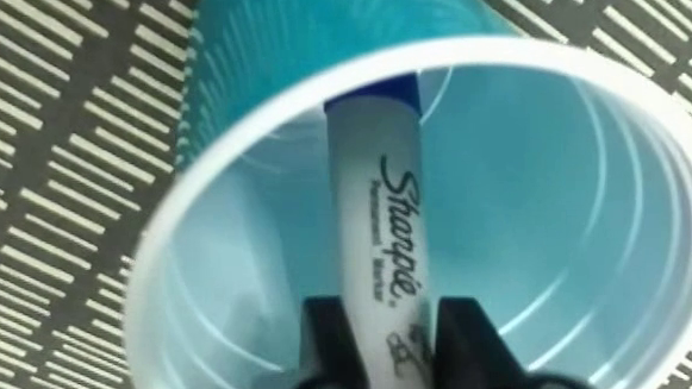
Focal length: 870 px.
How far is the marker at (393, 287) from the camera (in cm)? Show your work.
Real span ≈ 1.6 cm
Edge pixels: (340, 292), (427, 285)
Span in the image = sqrt((427 - 340)^2 + (292 - 285)^2) = 87 px
Depth = focal length * real span / span in the image = 870 * 1.6 / 87 = 16.0 cm
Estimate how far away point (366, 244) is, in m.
0.170
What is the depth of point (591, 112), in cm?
17.3
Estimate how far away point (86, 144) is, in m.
0.249
